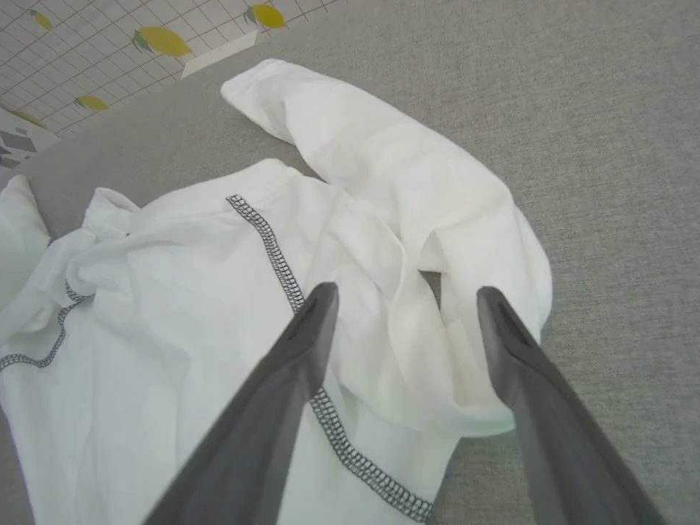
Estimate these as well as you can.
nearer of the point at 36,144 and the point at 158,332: the point at 158,332
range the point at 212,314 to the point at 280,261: 44 millimetres
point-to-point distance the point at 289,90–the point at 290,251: 107 millimetres
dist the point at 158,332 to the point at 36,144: 1411 millimetres
